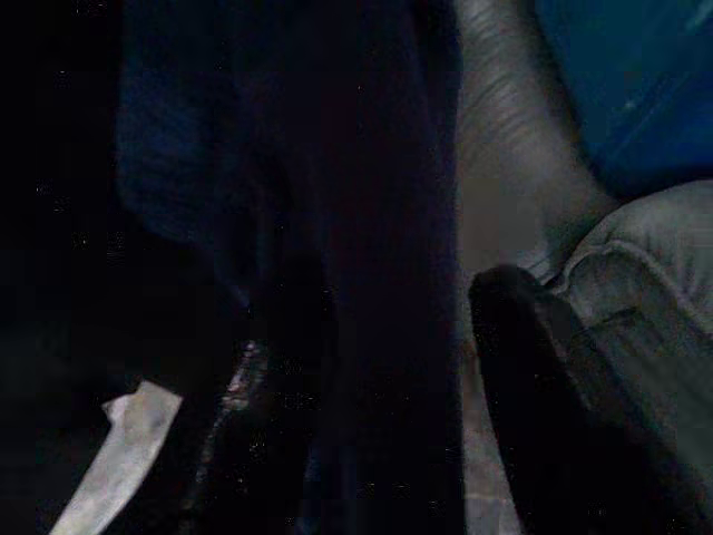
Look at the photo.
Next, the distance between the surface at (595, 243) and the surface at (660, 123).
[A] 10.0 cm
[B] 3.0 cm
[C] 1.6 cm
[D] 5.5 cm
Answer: A
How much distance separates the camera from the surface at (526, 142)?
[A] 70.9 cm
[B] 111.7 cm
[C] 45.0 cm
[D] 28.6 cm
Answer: C
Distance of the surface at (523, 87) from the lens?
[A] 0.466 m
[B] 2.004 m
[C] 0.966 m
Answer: A
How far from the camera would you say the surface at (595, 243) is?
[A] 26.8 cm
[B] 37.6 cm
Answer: B
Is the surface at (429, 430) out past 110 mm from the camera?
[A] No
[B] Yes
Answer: A
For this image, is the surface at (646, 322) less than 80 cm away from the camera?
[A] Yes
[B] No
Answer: A
